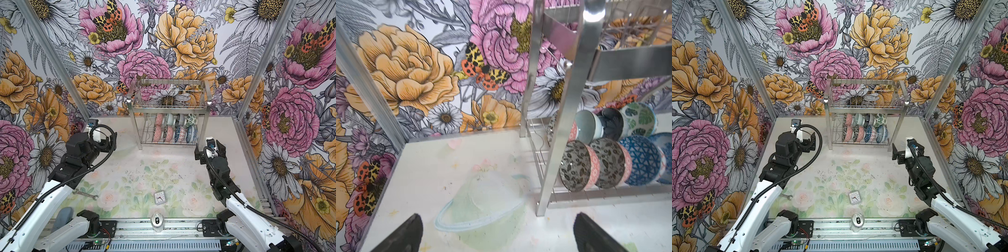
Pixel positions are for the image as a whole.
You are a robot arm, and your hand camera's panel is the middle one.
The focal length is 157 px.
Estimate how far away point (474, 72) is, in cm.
49.5
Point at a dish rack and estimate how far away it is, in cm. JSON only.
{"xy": [568, 116], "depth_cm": 19.9}
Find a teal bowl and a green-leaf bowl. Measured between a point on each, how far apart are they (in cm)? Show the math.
Teal bowl: pixel (587, 128), depth ≈ 46.6 cm
Green-leaf bowl: pixel (639, 121), depth ≈ 49.3 cm
Offset across the image ≈ 18.2 cm
Depth offset = 49.3 − 46.6 = 2.7 cm
Distance = √(offset across the image² + depth offset²) = √(18.2² + 2.7²) = 18.4 cm
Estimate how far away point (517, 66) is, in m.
0.49
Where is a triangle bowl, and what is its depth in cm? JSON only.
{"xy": [642, 158], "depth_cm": 37.1}
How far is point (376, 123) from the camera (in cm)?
52.2
